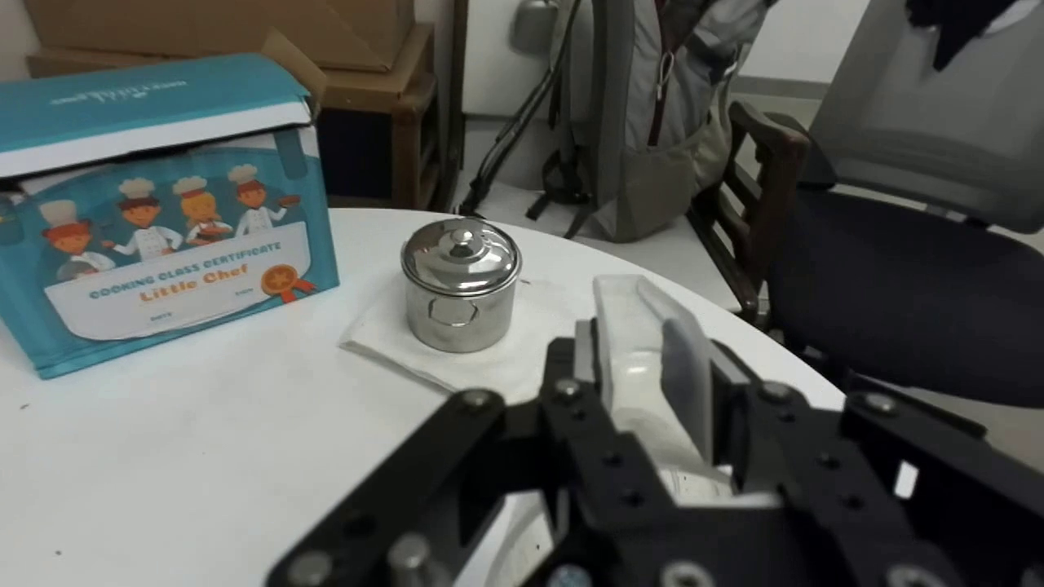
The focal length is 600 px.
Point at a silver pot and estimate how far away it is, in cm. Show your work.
Location: (462, 258)
Edge pixels: (461, 218), (461, 352)
Span in pixels = 352 - 218 = 134 px
Actual span ≈ 11.1 cm
Depth = focal length * actual span / span in pixels = 600 * 11.1 / 134 = 49.7 cm
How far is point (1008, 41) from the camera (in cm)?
105.8
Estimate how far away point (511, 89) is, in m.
1.23
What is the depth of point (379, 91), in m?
0.90
